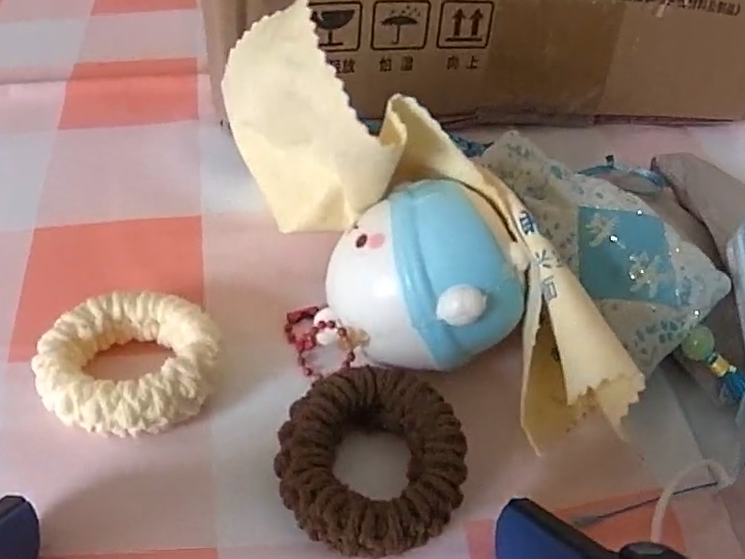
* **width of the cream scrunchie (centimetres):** 5
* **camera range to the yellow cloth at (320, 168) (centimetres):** 18
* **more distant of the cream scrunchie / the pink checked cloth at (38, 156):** pink checked cloth
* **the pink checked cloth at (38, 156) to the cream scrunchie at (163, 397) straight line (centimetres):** 13
